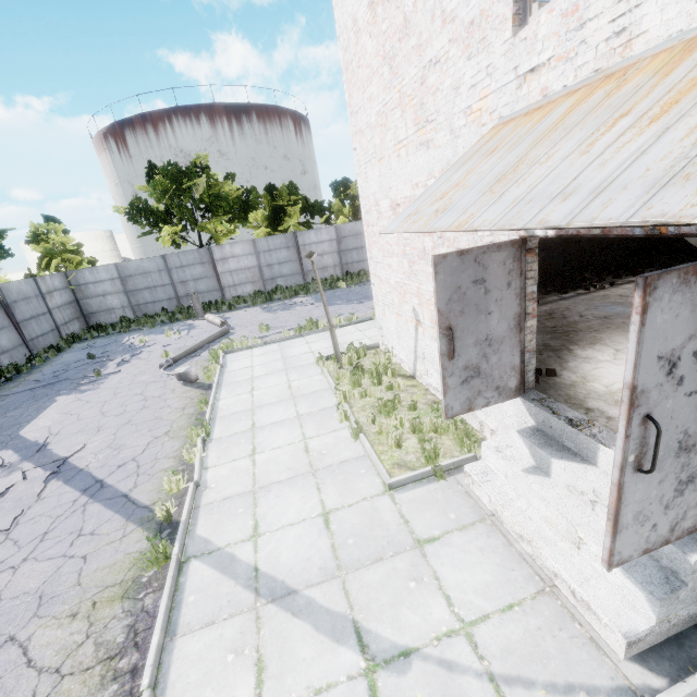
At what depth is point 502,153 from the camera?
10.2 feet

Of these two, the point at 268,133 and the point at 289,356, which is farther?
the point at 268,133

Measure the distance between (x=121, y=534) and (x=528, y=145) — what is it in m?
7.11

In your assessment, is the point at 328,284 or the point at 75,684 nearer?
the point at 75,684

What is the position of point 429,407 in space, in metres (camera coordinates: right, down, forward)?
(1.69, 1.24, 7.27)

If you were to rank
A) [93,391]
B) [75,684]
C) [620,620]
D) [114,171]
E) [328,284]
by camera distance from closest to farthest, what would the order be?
[620,620], [75,684], [93,391], [328,284], [114,171]

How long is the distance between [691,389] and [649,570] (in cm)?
200

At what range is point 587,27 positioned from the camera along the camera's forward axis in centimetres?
292

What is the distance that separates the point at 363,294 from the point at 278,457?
1370 cm

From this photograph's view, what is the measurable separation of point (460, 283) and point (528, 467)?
8.24ft

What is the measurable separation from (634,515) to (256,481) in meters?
5.14

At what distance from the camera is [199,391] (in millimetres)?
10047

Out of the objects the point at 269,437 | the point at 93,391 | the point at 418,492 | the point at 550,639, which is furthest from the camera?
the point at 93,391

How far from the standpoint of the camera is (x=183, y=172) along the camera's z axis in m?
21.9

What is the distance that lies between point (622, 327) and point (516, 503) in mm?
4475

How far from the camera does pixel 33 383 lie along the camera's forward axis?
13336 millimetres

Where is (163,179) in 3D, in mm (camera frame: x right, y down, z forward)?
(-11951, -10964, 22562)

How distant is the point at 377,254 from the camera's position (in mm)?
9188

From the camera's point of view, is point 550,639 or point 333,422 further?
point 333,422

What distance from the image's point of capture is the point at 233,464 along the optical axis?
21.4ft

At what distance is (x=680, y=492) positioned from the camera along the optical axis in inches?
98.7

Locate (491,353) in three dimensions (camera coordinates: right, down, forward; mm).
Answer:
(1875, 64, 4562)

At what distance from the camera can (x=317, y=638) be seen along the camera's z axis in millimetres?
3547
